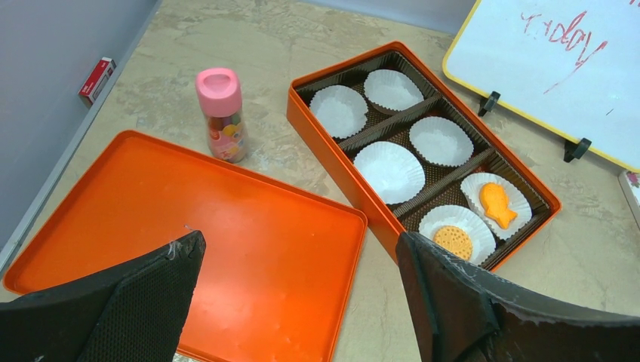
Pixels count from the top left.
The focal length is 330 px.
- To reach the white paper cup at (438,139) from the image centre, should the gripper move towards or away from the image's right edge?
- Towards.
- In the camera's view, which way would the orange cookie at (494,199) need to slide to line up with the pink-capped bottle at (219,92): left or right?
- Left.
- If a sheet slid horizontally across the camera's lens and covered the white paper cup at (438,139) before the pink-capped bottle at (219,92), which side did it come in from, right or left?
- Right.
